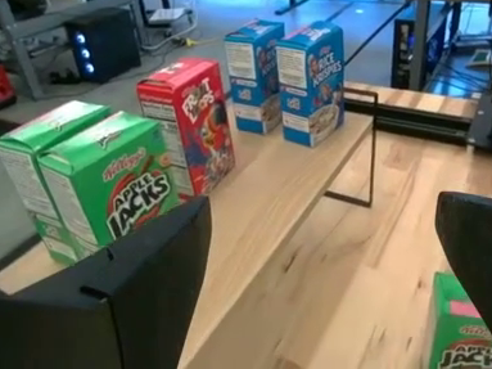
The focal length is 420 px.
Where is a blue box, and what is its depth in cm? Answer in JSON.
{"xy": [252, 41], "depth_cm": 45.1}
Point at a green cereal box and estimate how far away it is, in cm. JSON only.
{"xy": [107, 175], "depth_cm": 27.2}
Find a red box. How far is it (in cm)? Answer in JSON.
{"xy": [181, 97], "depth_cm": 35.9}
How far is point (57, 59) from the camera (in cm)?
348.5
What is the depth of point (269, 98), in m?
0.50
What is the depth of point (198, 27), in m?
3.98
